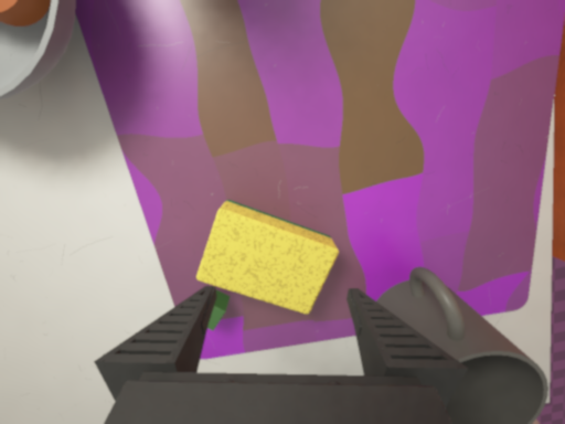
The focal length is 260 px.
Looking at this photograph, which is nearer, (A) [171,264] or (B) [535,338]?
(A) [171,264]

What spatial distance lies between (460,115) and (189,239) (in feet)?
0.803

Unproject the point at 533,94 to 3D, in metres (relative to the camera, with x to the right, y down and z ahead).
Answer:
(0.195, -0.091, 0.198)

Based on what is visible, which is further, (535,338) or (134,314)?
(535,338)

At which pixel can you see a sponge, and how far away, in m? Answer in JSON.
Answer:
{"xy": [266, 257], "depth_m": 0.197}

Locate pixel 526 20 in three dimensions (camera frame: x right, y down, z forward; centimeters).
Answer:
(17.6, -13.8, 18.4)

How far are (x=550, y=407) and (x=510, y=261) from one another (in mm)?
1663

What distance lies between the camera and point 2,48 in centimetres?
17.6

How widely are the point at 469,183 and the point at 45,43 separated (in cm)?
30.2

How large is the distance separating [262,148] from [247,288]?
0.113m

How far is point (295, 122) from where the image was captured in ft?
0.654

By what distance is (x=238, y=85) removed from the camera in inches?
7.52

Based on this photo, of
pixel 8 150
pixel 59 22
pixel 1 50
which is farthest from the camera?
pixel 8 150

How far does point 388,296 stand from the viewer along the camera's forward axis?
0.779 feet

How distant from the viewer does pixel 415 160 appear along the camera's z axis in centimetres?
21.0

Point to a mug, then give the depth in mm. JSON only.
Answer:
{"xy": [486, 377], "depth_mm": 214}

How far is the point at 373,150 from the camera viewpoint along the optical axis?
207 mm

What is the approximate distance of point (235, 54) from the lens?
0.185 metres

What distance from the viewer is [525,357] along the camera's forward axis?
16.2 cm
